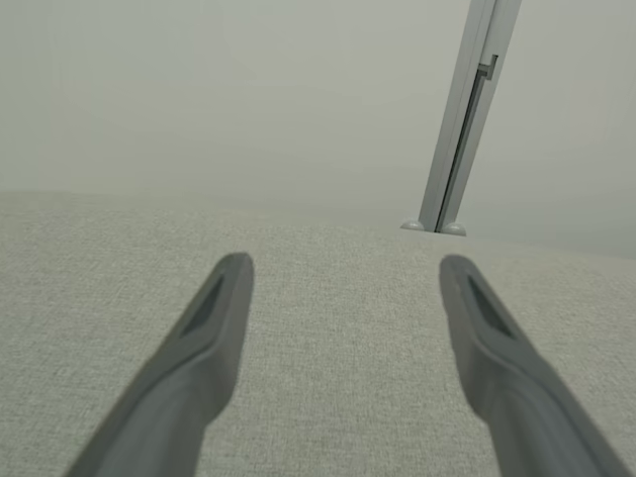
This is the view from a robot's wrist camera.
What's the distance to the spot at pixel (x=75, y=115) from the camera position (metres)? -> Roughly 0.771 metres from the viewpoint.
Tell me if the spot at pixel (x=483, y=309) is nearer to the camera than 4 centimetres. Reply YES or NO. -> NO
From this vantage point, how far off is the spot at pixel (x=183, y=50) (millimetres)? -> It's about 707 millimetres away.
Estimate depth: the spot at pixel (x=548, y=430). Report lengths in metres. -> About 0.065 metres from the camera.
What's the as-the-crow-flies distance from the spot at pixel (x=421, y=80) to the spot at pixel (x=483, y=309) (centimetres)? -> Estimated: 66.1 centimetres.
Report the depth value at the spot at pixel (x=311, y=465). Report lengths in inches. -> 8.9 inches or so.
